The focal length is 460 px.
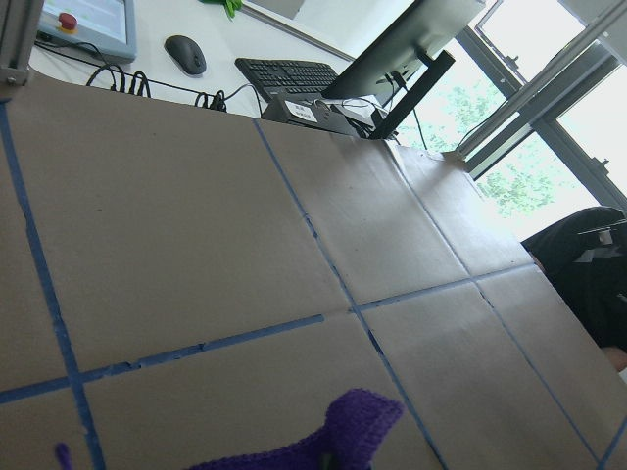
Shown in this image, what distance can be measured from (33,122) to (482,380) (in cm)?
75.5

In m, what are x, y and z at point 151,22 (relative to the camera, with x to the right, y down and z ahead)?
(-0.366, -0.486, 1.025)

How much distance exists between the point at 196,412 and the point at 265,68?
38.22 inches

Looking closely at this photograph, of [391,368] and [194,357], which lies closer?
[194,357]

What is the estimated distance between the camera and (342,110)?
1.256 m

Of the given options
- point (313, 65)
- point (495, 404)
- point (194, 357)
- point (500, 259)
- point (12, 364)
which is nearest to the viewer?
point (12, 364)

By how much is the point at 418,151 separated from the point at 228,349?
912mm

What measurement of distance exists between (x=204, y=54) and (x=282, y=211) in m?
0.574

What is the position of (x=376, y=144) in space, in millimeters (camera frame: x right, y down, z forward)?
(152, -227, 1109)

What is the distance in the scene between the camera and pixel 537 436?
762 mm

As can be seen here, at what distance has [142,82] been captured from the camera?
757 millimetres

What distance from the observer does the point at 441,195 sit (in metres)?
1.158

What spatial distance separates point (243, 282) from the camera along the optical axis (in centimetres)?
58.2

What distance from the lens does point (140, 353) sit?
44.6 centimetres

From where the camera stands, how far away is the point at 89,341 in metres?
0.424

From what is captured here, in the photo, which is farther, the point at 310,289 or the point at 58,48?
the point at 58,48

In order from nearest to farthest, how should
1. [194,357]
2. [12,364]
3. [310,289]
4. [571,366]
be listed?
1. [12,364]
2. [194,357]
3. [310,289]
4. [571,366]

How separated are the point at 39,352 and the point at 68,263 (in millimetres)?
97

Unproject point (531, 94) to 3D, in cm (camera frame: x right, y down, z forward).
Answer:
(58.1, -38.3, 121.6)

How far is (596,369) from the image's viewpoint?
1071 millimetres

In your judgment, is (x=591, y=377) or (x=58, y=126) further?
(x=591, y=377)

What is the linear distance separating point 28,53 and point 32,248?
0.243 meters

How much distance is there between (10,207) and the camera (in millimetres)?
457
